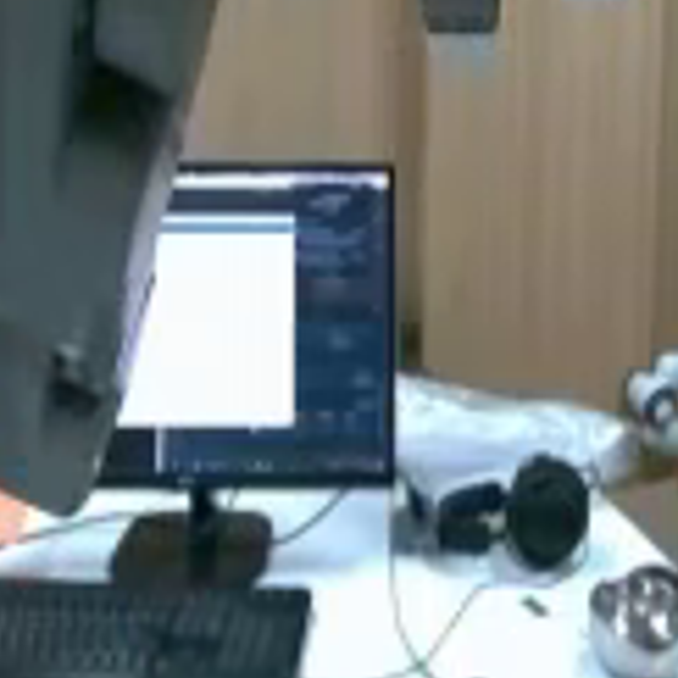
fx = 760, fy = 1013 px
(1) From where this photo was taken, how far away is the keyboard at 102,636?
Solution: Looks like 88.1 cm.
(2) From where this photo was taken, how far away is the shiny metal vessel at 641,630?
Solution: Looks like 82.2 cm.
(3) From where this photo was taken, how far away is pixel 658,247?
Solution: Looks like 301.2 cm.
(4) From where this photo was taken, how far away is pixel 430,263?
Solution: Looks like 258.5 cm.
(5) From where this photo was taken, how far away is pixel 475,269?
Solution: Looks like 260.6 cm.
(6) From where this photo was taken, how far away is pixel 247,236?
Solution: Looks like 102.8 cm.
